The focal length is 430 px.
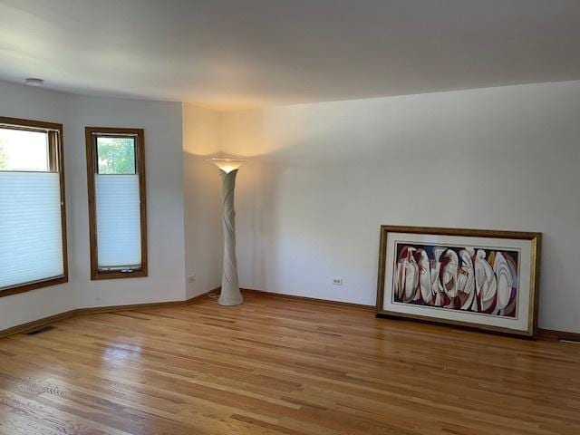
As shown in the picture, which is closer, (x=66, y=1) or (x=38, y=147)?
(x=66, y=1)

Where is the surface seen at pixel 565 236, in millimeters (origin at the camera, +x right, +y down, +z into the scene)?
(2634, 186, 4062)

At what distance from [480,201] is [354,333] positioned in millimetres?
1866

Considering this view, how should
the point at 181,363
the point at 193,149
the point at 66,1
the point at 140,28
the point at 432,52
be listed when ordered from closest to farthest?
the point at 66,1
the point at 140,28
the point at 432,52
the point at 181,363
the point at 193,149

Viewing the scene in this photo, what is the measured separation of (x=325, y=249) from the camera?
17.0ft

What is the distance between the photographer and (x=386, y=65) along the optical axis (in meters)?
3.36

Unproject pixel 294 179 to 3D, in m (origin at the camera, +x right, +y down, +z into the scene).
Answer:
(0.06, -0.47, 5.29)

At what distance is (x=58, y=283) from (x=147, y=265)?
933mm

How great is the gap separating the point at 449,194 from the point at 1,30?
4031 millimetres

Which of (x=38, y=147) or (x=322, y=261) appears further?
(x=322, y=261)

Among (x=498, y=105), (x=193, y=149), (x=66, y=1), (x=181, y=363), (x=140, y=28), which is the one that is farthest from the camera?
(x=193, y=149)

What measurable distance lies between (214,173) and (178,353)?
258 cm

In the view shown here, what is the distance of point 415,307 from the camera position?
4613mm

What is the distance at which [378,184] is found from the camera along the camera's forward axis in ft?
15.9

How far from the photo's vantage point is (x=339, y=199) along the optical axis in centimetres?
505

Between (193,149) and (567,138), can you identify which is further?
(193,149)

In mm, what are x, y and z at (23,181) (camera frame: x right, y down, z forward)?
(-2660, -357, 4242)

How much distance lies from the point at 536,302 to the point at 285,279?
2.79 metres

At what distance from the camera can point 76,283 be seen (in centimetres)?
482

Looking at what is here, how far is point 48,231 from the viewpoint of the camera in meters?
4.52

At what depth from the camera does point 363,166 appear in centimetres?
490

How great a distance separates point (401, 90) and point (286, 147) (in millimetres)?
1584

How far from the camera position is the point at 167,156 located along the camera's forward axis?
497cm
